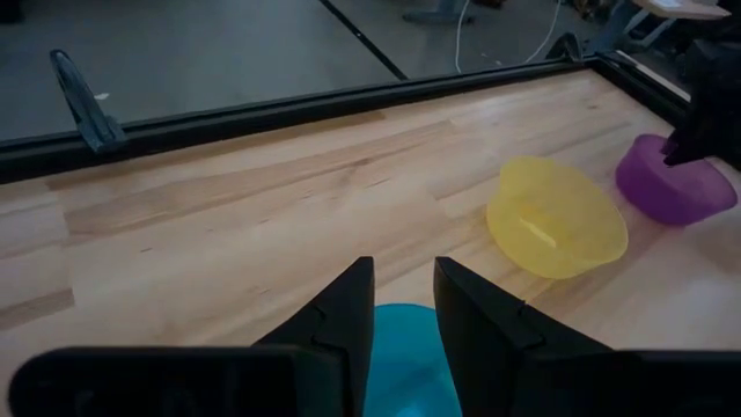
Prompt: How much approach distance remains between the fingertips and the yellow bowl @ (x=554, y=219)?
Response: 25.4 cm.

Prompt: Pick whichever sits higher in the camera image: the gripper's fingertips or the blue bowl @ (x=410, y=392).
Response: The gripper's fingertips are higher in the camera image.

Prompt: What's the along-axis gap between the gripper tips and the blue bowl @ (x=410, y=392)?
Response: 8.3 cm.

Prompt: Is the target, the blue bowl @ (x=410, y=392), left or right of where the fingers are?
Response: I'd say right.

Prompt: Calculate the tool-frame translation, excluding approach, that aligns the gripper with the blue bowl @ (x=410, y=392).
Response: It's 1.3 cm right and 12.9 cm down in the gripper's frame.

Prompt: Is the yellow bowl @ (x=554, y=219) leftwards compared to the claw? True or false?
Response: false

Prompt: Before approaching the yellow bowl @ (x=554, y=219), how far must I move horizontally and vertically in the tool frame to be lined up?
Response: You'd move 17.0 cm right and 7.9 cm down.

